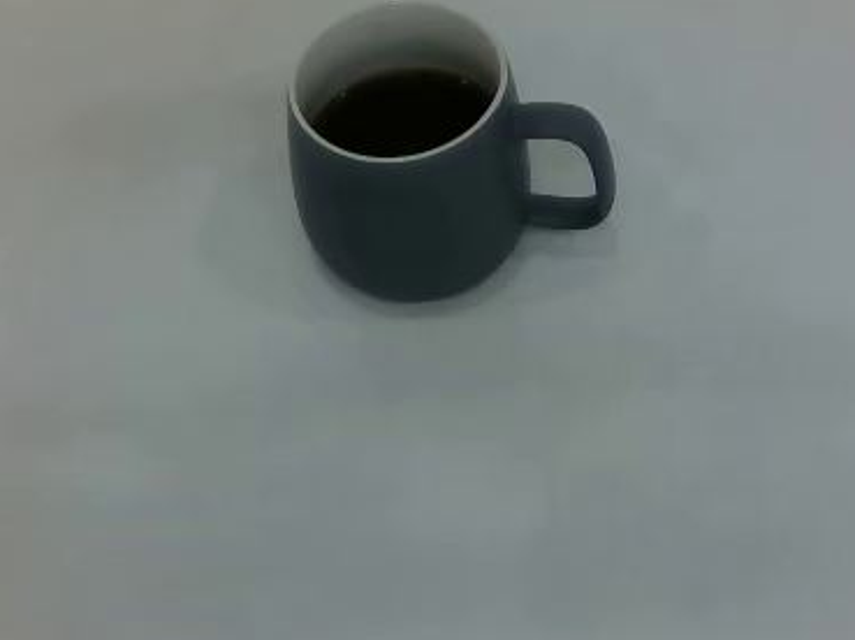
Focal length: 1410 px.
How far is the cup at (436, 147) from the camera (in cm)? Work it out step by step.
Physical size: about 10.8 cm
Opposite edges: (366, 9), (498, 267)
Size in the image = sqrt((498 - 366)^2 + (267 - 9)^2) = 290 px
Distance from the camera = focal length * physical size / size in the image = 1410 * 10.8 / 290 = 52.5 cm
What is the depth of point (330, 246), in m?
0.550
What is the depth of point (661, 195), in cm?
57.9
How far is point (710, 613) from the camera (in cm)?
48.7
